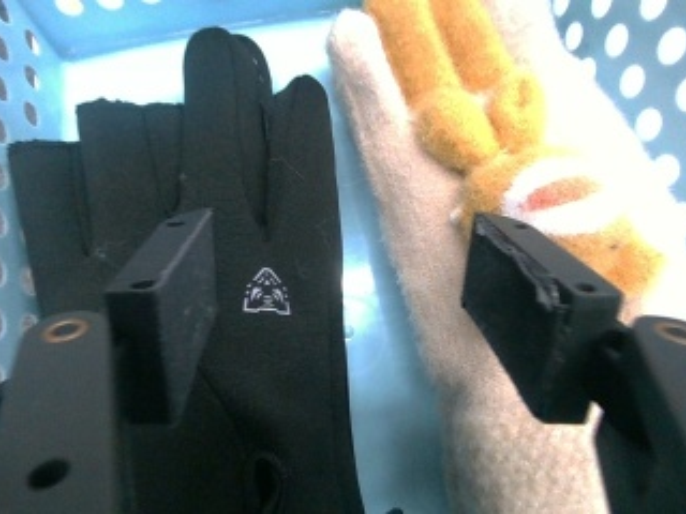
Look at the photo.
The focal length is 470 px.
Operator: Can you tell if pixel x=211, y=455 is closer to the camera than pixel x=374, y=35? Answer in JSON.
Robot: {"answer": true}
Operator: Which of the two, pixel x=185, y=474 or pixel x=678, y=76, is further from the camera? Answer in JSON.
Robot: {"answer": "pixel x=678, y=76"}
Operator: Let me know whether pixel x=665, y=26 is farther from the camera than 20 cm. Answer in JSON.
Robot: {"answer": false}
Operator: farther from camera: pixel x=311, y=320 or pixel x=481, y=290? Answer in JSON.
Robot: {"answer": "pixel x=311, y=320"}
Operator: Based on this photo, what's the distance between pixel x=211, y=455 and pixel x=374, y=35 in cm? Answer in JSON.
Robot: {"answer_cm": 13.9}
